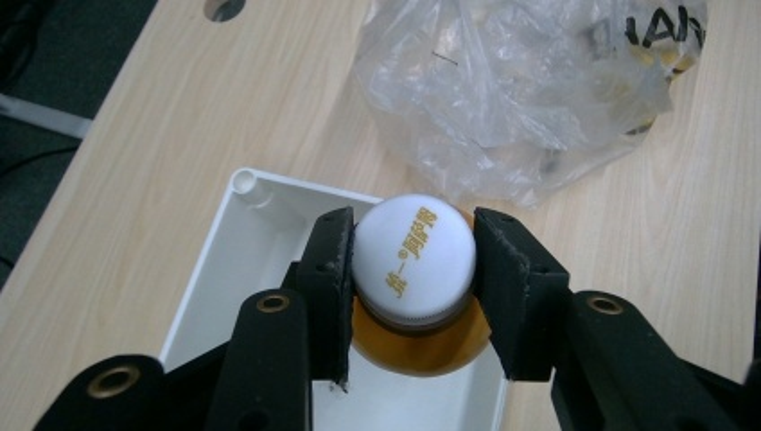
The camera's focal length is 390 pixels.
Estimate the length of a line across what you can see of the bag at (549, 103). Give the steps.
Real span ~ 19.1 cm
Endpoints: (370, 103), (670, 103)
Span in the image = 670 - 370 = 300 px
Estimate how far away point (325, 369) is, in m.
0.076
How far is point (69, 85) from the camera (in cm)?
133.9
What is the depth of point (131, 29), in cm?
137.0
